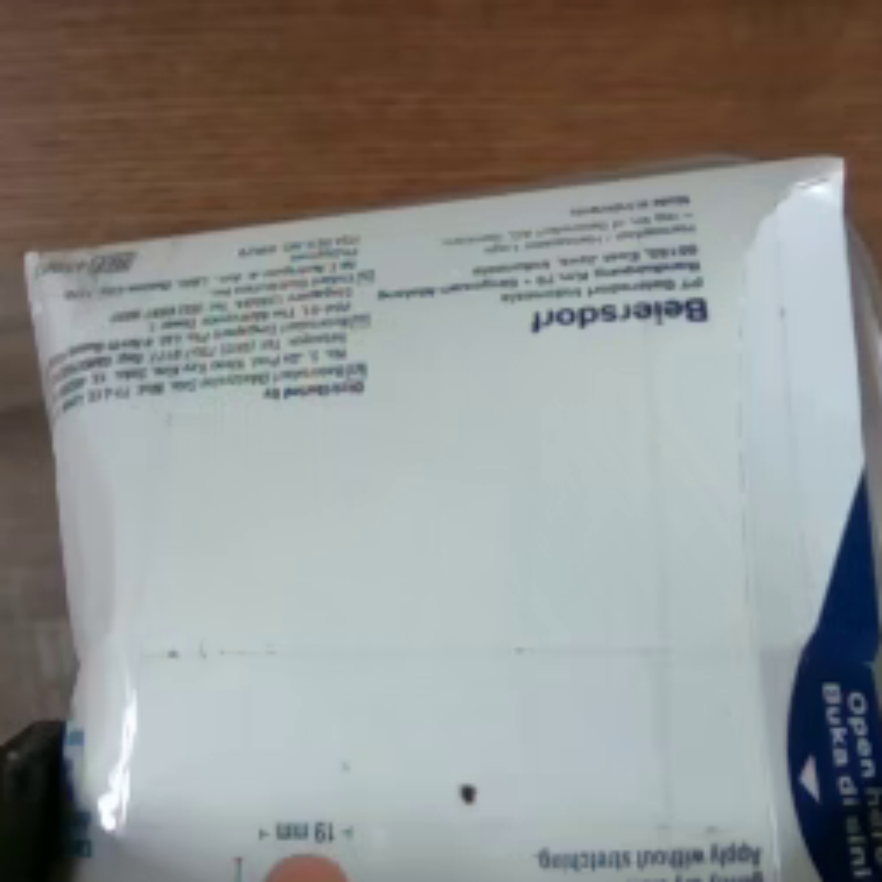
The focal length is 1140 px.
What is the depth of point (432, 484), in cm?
8.6
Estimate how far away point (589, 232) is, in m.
0.089
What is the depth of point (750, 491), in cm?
8.5
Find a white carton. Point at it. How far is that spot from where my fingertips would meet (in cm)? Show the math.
Where the fingertips would meet: at (494, 780), depth: about 9.5 cm
White carton: at (481, 757), depth: about 8.2 cm
Forward = object depth - fingertip depth = 8.2 - 9.5 = -1.3 cm
Right of the fingertips: about -0.1 cm
Down from the fingertips: about -0.7 cm
Straight-line distance = sqrt(forward^2 + right^2 + down^2) = sqrt((-1.3)^2 + (-0.1)^2 + (-0.7)^2) = 1.5 cm
